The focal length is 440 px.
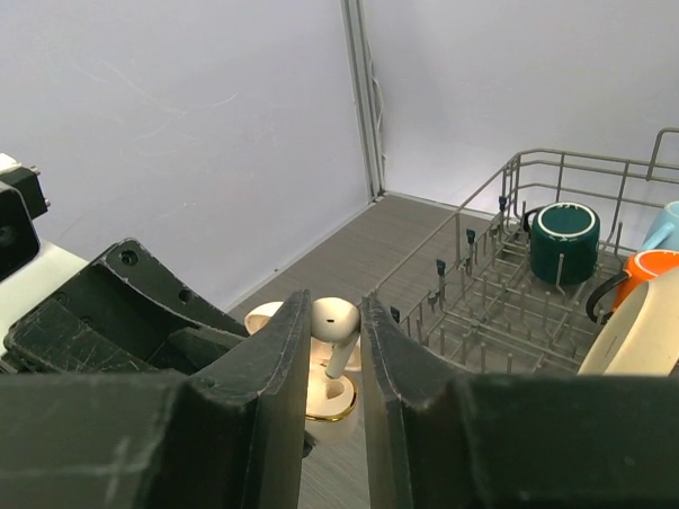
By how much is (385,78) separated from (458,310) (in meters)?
0.501

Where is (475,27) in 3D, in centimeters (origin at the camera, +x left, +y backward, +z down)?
(-21.7, -69.5, -36.1)

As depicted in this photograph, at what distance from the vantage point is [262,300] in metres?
0.743

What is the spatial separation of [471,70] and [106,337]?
721 mm

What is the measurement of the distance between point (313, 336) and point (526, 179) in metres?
0.695

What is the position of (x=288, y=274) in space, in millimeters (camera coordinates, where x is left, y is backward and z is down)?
(90, -791, 35)

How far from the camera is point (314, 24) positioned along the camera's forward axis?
0.773 metres

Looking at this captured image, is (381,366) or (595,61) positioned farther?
(595,61)

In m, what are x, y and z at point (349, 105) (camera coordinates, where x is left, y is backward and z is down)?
(-0.021, -0.897, -0.303)

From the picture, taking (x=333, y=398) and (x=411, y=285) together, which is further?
(x=411, y=285)

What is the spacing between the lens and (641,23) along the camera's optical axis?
545mm

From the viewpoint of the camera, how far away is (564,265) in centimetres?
57.5

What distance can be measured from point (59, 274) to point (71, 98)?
0.441 meters

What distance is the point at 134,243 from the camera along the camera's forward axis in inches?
8.28

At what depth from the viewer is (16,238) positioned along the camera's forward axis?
18.6cm

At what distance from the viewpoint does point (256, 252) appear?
833 mm

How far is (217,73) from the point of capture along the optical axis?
2.197 ft

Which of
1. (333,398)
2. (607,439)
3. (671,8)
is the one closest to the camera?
(607,439)

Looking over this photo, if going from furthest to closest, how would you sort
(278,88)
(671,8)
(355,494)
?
(278,88) > (671,8) > (355,494)

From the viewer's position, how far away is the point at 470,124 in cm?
79.4

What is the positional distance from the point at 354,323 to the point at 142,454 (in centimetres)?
11.8

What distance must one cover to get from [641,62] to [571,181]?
0.619ft

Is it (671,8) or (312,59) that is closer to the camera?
(671,8)
